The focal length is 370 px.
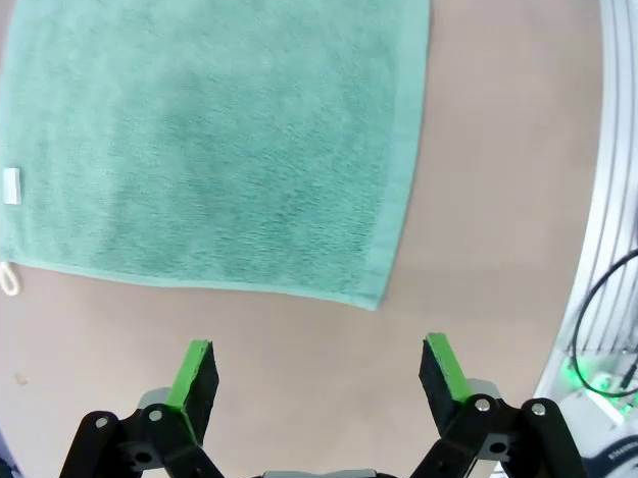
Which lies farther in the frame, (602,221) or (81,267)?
(602,221)

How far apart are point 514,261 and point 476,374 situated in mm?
91

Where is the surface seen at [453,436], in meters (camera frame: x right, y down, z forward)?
(0.035, 0.051, 0.081)

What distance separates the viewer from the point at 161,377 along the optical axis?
26.7 cm

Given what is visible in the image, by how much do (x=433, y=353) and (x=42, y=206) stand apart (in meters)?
0.298

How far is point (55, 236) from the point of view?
24.6cm

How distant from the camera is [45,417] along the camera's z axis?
0.298m

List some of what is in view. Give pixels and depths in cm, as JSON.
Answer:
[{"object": "towel", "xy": [207, 136], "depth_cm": 22.3}]

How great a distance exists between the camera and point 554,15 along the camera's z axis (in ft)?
0.619

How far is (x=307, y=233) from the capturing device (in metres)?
0.233

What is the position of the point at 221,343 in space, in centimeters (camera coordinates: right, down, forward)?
(-7.1, 7.6, 25.5)

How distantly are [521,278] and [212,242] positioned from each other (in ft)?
0.696

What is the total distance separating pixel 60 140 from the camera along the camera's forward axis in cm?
22.9

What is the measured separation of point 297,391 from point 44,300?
0.769ft

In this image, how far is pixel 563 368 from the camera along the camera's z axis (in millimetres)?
395

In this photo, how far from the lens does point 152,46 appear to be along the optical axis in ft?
0.693

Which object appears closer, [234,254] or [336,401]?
[234,254]

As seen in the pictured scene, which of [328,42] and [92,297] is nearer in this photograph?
[328,42]
